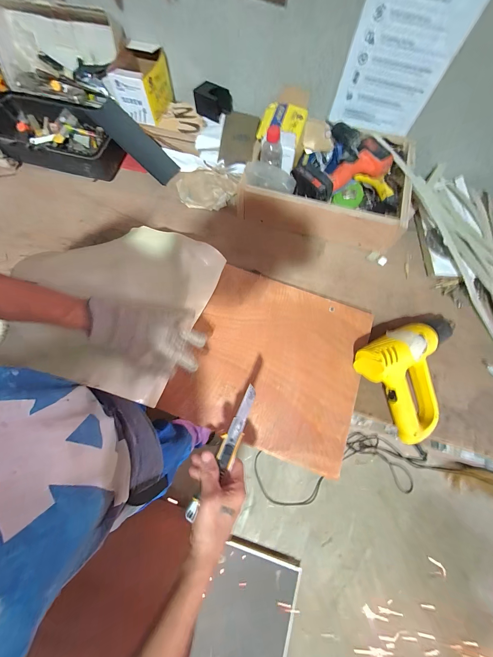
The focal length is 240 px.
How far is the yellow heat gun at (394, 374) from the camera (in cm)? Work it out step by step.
Opposite edges: (411, 322), (411, 445)
Physical size ≈ 24.5 cm
Size in the image = 445 - 322 = 123 px
Distance = focal length * physical size / size in the image = 240 * 24.5 / 123 = 47.8 cm
